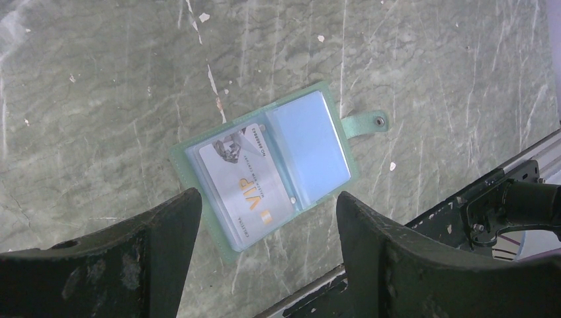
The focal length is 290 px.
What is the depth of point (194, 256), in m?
0.228
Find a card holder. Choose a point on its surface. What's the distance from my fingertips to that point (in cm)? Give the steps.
Where the fingertips would meet: at (267, 194), depth ≈ 14.9 cm
Card holder: at (269, 162), depth ≈ 24.3 cm
Forward = object depth − fingertip depth = 24.3 − 14.9 = 9.4 cm
Right of the fingertips ≈ -0.2 cm
Down from the fingertips ≈ -1.6 cm
Distance = √(forward² + right² + down²) = √(9.4² + (-0.2)² + (-1.6)²) = 9.5 cm
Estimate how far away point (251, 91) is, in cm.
24.6
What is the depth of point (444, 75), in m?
0.363
